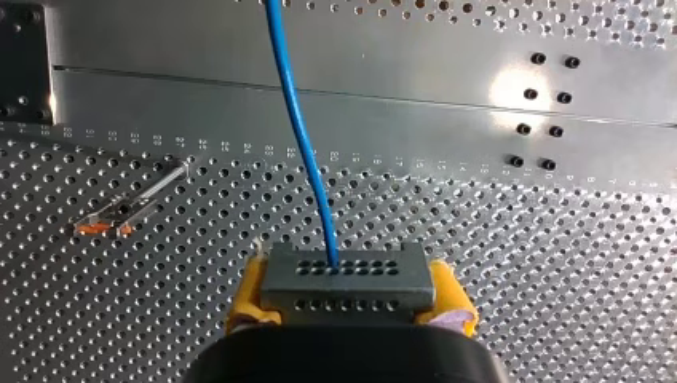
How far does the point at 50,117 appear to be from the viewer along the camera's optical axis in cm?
42.2

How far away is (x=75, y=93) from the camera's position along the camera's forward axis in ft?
1.383

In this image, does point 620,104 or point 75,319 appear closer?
point 620,104

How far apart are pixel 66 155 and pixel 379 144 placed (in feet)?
0.932

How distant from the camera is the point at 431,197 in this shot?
1.487 feet

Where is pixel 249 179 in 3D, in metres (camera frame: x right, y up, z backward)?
(-0.084, 0.024, -0.446)

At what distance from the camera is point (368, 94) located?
1.391 feet

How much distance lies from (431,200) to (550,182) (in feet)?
0.361

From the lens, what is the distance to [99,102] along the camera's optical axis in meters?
0.424

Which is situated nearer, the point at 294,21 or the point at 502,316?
the point at 294,21

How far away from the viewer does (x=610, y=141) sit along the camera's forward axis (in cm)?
43.8

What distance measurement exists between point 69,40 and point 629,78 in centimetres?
48.3

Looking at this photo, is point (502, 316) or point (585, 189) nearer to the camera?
point (585, 189)

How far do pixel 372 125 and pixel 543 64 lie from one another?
0.509ft

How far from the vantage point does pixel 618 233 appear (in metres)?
0.466

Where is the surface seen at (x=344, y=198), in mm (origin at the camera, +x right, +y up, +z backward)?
(3, 6, -453)

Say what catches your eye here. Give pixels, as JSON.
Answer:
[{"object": "blue cable", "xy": [299, 120]}, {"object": "connector", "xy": [347, 276]}]

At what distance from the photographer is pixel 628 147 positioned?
1.443ft
